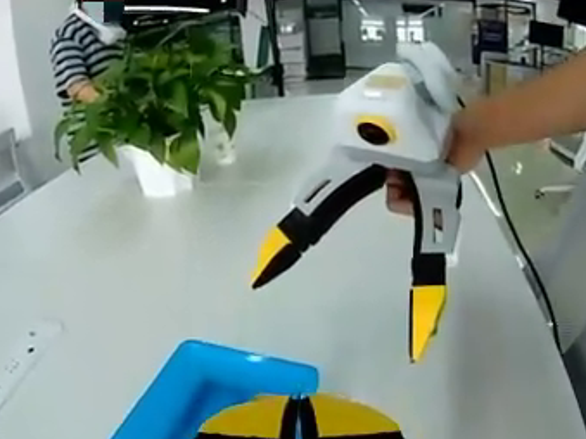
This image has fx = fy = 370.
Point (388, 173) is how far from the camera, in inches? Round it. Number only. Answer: 11
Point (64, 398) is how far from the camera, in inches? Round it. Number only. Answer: 11
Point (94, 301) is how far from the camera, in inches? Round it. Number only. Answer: 17
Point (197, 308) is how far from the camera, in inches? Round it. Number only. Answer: 16
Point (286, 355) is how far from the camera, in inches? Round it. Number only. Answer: 13
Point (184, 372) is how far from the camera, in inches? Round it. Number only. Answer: 11
